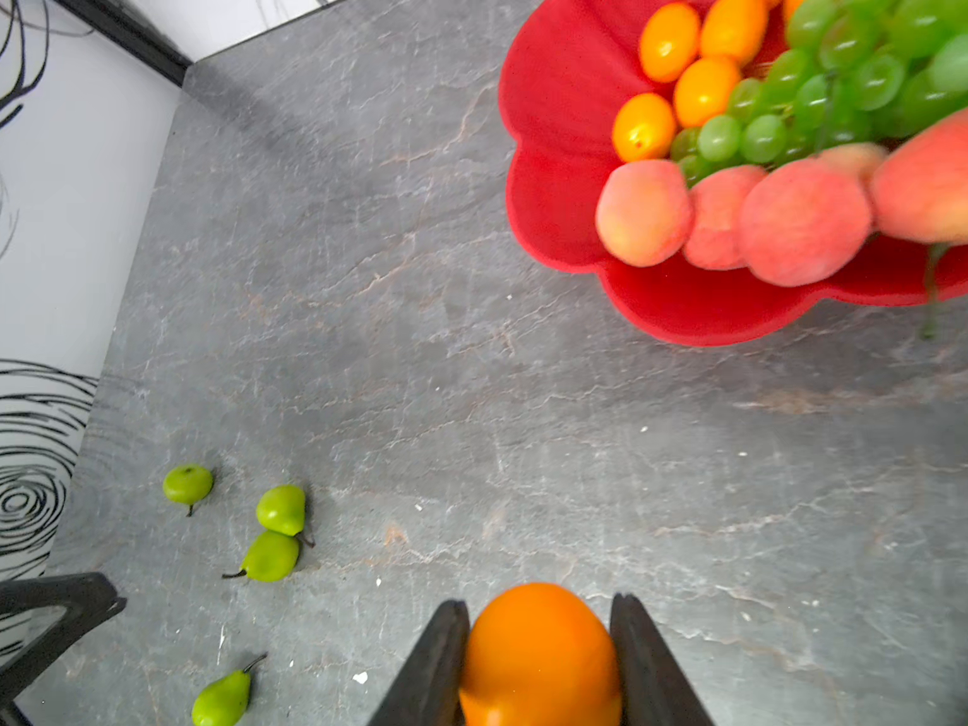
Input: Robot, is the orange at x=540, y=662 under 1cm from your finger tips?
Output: No
